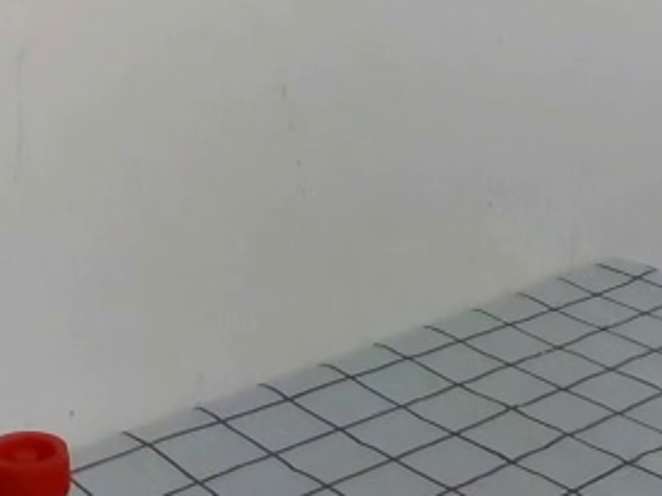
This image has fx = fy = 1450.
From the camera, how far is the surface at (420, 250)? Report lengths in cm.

84.7 centimeters

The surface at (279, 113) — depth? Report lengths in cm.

73.1 centimeters

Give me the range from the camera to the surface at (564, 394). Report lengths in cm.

79.8 centimeters

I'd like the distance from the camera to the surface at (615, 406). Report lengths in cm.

78.9 centimeters

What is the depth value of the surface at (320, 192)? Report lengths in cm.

77.0 centimeters

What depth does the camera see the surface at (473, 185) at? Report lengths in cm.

86.2 centimeters

